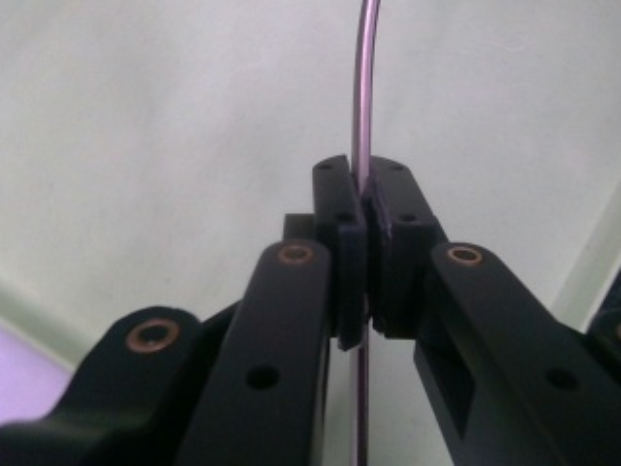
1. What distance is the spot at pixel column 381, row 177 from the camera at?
10.3 centimetres.
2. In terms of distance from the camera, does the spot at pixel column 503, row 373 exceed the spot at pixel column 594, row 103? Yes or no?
No.
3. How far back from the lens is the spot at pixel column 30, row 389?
14.9 centimetres.
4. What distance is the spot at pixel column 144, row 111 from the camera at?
16.0 centimetres.
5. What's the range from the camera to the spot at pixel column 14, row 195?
15.2 centimetres.
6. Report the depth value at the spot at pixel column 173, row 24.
16.5 centimetres.
